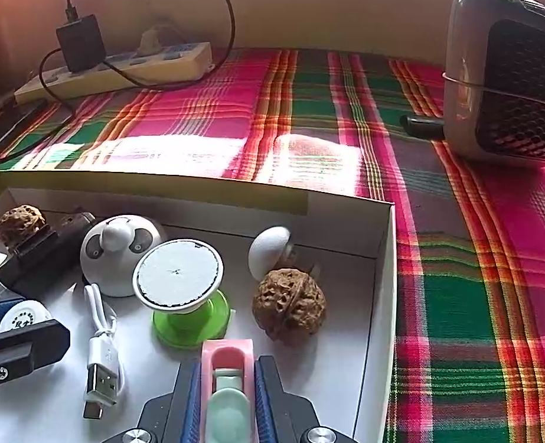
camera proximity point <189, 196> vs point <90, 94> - point <189, 196>
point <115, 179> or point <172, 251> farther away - point <115, 179>
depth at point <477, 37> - 18.6 cm
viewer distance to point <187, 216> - 18.3 cm
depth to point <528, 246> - 18.5 cm
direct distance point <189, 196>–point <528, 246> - 20.2 cm
